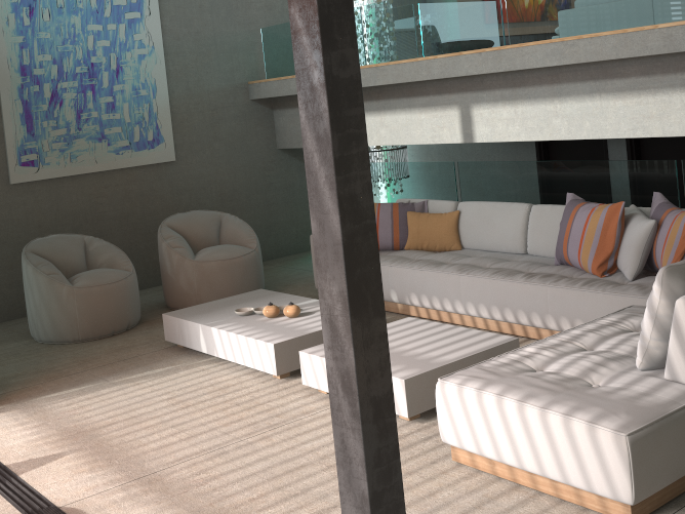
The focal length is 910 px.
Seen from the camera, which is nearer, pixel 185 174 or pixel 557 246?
pixel 557 246

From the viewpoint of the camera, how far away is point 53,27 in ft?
26.8

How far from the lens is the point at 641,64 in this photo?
641 centimetres

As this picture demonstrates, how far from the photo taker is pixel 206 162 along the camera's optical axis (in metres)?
9.40

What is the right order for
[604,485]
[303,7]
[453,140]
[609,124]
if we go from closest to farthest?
[303,7] < [604,485] < [609,124] < [453,140]

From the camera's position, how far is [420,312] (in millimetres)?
6933

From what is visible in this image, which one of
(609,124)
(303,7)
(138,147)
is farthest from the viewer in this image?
(138,147)

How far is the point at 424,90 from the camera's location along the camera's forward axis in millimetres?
8066

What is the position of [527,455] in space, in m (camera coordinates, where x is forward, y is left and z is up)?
(3.94, -0.76, -0.80)

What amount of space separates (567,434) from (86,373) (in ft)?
12.1

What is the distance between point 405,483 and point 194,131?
19.2 feet

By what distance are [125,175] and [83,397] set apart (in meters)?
3.48

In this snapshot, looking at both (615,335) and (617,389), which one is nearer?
(617,389)

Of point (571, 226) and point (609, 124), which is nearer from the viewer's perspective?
point (571, 226)

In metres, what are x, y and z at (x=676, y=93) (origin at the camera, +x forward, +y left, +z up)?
(6.26, -2.28, 1.12)

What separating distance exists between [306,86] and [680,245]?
384cm

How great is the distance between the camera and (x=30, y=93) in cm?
810

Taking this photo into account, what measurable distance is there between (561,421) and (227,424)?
204 centimetres

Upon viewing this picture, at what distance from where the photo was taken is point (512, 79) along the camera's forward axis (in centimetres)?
729

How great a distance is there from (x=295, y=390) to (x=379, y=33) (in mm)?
3938

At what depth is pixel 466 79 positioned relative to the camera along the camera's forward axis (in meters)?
7.67

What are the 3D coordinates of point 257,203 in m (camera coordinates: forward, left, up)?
(9.85, 0.92, 0.58)

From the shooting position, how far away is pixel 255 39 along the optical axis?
31.7 ft
